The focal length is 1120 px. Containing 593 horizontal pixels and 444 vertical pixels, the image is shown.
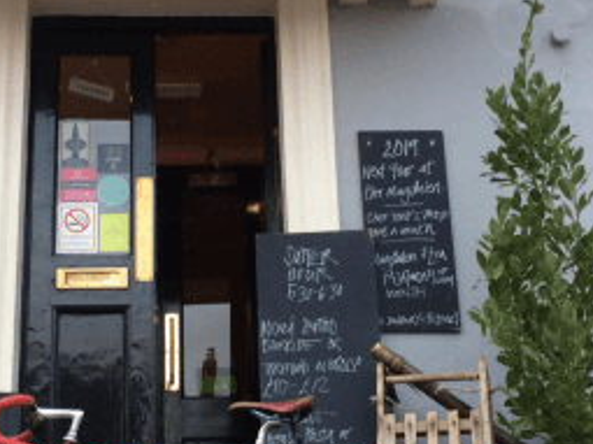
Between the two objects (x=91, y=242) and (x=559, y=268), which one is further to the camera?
(x=91, y=242)

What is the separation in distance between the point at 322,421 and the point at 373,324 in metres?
0.41

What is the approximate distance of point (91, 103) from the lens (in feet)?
15.4

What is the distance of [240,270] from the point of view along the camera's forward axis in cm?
624

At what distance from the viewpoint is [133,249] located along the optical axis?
4.50 metres

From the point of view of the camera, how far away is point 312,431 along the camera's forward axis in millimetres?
3992

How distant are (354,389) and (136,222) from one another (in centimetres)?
115

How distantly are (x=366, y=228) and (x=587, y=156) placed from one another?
37.2 inches

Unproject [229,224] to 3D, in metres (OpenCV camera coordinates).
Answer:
(-0.41, 0.01, 6.77)

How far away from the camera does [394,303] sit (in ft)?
14.0

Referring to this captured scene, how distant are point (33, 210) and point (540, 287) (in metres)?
2.01

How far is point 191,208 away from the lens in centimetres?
680

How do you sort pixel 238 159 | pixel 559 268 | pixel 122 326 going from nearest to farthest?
pixel 559 268
pixel 122 326
pixel 238 159

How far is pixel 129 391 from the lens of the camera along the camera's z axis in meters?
4.36

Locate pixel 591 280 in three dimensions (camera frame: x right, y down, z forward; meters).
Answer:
(0.94, 0.18, 3.73)

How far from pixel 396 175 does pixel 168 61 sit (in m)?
2.43

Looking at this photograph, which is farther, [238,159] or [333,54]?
[238,159]

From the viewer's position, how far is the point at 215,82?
6.69m

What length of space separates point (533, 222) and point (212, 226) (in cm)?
316

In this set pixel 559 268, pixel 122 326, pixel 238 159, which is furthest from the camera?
pixel 238 159

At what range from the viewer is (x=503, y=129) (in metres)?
3.96

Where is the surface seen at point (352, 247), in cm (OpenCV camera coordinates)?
(20, 9, 419)

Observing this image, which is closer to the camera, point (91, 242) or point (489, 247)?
point (489, 247)
